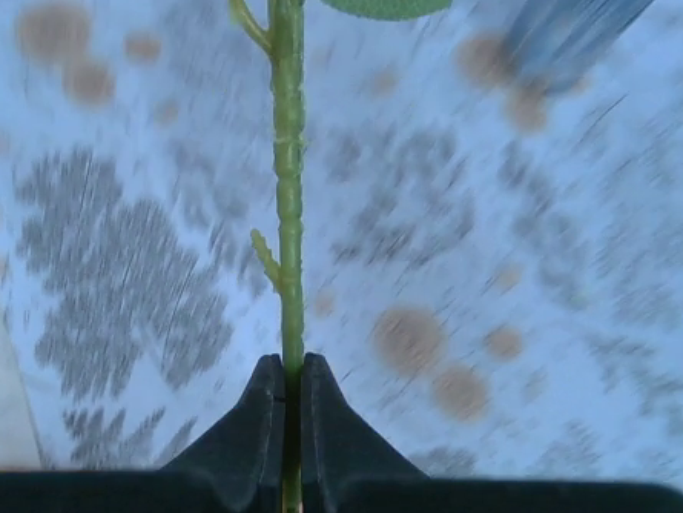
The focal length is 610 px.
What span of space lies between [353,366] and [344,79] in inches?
6.84

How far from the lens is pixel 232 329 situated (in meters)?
0.33

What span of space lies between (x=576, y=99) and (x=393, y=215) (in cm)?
14.1

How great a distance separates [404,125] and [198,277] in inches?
6.02

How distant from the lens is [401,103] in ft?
1.23

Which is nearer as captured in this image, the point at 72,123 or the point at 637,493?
the point at 637,493

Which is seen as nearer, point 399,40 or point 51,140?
point 51,140

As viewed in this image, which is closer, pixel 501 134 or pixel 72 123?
pixel 72 123

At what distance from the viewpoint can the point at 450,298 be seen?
13.72 inches

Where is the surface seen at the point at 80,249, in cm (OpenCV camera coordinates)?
(-14.7, -0.4, 33.0)

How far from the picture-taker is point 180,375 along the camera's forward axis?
320 millimetres

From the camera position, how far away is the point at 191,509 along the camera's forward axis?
0.111 ft

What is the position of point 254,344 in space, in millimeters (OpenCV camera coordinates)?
(-48, 49, 328)

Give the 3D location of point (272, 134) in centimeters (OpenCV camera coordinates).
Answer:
(-4.1, -7.2, 36.0)

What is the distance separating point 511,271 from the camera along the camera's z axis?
0.36 meters

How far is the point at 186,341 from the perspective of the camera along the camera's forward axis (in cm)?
32.5

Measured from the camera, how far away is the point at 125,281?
32.9 centimetres

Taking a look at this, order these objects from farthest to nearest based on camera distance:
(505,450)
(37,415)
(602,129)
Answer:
(602,129) → (505,450) → (37,415)

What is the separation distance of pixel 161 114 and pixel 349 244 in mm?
135

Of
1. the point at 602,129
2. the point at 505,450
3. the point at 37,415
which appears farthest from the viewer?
the point at 602,129

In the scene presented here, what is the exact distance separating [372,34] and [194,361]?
22.7 cm

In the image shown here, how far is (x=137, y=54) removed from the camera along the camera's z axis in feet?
1.19

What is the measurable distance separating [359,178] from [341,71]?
0.07m
